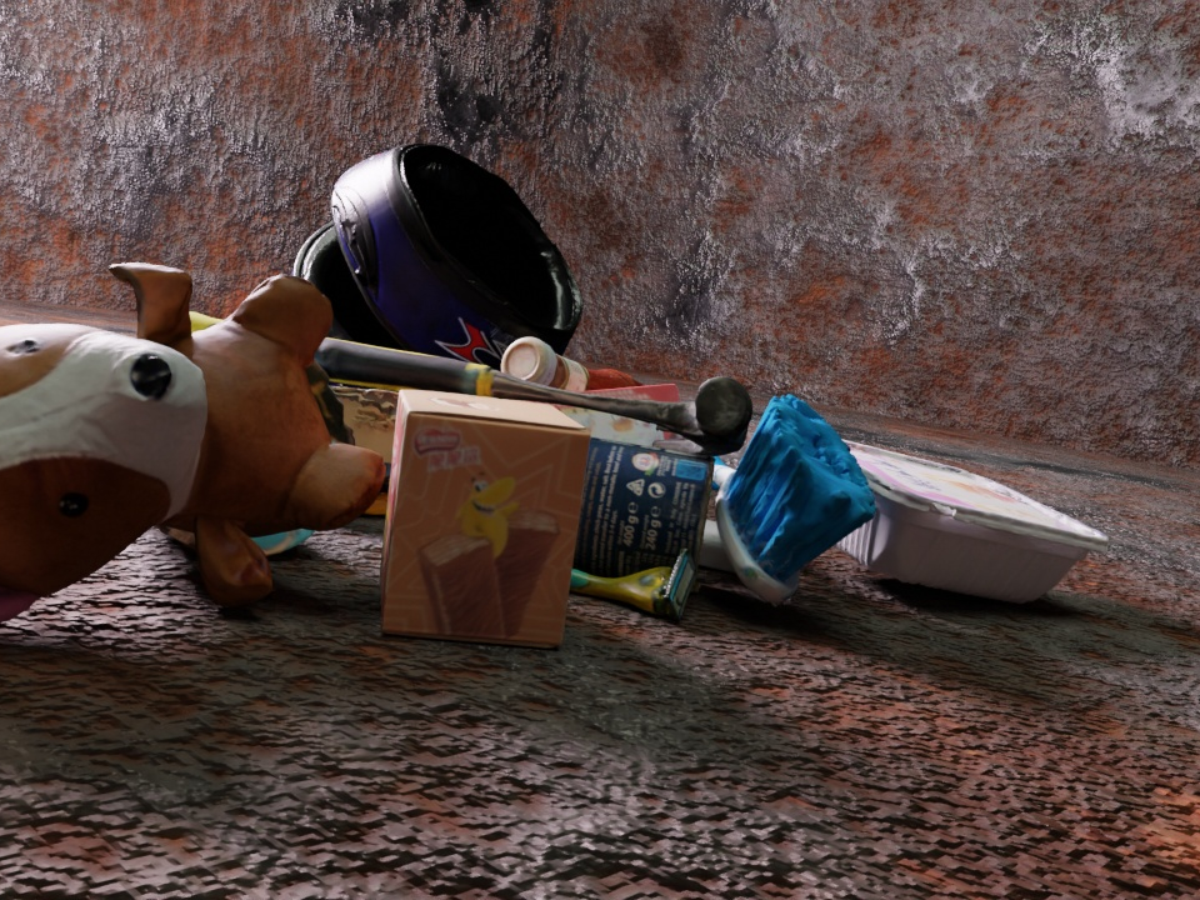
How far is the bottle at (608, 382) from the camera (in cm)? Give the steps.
Endpoints: (510, 345), (678, 400)
Actual size ≈ 12.1 cm
Apparent size = √((678 − 510)² + (400 − 345)²) = 177 px
Focal length ≈ 1150 px
Distance from the camera = focal length × actual size / apparent size = 1150 × 12.1 / 177 = 78.6 cm
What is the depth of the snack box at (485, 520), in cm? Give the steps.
Endpoints: (495, 398), (471, 642)
Actual size ≈ 10.9 cm
Apparent size = √((495 − 471)² + (642 − 398)²) = 245 px
Distance from the camera = focal length × actual size / apparent size = 1150 × 10.9 / 245 = 51.2 cm
